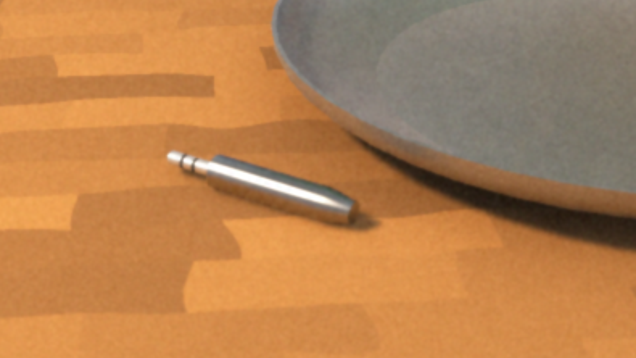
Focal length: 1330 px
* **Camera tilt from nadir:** 62 deg
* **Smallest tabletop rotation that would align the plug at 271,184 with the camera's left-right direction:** 31 deg
